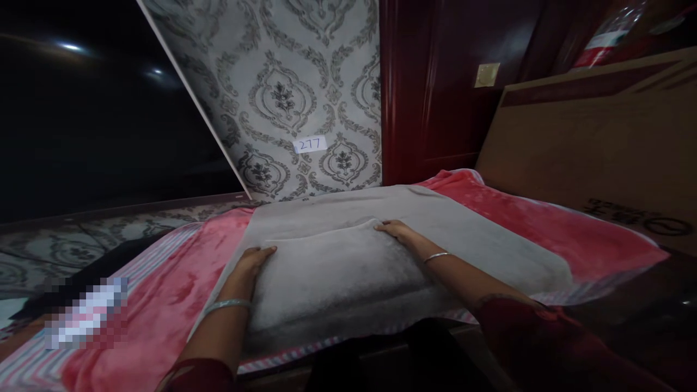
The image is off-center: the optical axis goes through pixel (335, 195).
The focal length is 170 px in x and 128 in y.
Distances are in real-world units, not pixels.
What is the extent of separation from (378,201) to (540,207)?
53.7cm

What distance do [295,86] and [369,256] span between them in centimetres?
71.7

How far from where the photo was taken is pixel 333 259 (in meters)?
0.420

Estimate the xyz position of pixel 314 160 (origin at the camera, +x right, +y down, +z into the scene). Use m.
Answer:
(-0.090, -0.199, 0.738)

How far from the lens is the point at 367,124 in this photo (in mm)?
698

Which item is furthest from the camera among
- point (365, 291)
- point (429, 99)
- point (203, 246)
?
point (429, 99)

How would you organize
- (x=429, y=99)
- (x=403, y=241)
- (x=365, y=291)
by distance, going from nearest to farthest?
(x=365, y=291)
(x=403, y=241)
(x=429, y=99)

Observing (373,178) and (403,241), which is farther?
(373,178)

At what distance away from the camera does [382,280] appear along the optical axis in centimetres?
36.2

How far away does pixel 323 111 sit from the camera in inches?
25.10

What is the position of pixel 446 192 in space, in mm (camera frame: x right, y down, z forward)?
(472, -22, 747)

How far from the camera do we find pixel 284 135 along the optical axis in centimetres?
66.4

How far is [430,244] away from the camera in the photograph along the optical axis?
37.3 cm

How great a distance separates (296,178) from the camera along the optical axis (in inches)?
30.55

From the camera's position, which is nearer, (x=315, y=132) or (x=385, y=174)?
(x=315, y=132)

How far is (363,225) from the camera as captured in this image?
21.23 inches

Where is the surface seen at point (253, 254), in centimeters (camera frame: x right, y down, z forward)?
(-19.3, 17.9, 40.9)

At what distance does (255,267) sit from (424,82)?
92.1cm

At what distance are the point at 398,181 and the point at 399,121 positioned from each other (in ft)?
1.083

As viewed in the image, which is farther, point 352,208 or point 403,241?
point 352,208

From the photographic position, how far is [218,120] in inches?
23.47

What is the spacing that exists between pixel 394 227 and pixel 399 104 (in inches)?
23.24

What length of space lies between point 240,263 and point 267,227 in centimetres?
23.9
